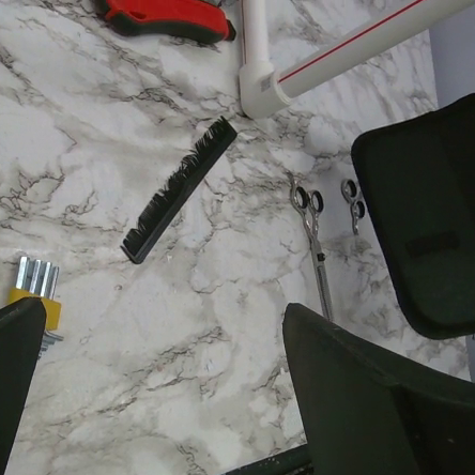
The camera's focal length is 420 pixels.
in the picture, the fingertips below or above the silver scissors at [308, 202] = below
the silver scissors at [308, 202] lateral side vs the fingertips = right
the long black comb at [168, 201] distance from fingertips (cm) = 19.5
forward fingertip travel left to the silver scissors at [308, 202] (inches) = 10.2
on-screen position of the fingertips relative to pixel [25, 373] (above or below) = above
